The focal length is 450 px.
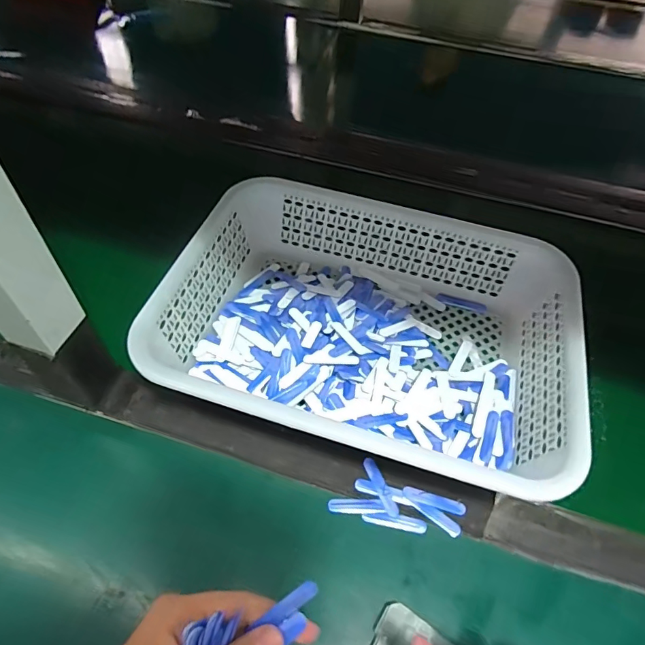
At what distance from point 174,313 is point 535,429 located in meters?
0.33

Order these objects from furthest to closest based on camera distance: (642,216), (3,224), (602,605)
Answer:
(642,216) > (602,605) > (3,224)

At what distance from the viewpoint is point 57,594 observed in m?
0.32

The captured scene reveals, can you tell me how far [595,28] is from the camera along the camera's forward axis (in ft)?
4.32

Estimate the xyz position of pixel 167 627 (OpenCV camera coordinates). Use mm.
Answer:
(-85, 166, 247)

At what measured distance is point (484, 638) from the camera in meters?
0.32

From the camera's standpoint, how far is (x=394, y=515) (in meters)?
0.36

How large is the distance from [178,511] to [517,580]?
0.27 meters

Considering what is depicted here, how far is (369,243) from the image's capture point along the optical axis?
19.98 inches

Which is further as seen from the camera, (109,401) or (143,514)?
(109,401)

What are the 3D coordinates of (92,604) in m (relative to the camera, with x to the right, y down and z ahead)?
(-0.163, 0.199, 0.319)

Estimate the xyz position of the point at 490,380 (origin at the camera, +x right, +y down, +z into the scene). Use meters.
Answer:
(0.163, 0.057, 0.440)

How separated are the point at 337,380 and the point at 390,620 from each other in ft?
0.60

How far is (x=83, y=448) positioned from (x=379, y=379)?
0.27 metres

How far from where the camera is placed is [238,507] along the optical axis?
1.213ft

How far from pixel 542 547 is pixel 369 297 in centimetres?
27.4

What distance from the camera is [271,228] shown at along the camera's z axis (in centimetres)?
51.9

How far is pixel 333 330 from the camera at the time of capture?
44.9cm

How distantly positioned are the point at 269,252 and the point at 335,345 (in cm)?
16.6

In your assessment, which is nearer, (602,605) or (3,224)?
(3,224)

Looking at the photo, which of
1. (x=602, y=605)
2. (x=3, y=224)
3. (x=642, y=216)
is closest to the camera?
(x=3, y=224)

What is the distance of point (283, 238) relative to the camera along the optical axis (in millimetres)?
528

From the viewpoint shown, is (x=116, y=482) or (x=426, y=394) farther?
(x=426, y=394)
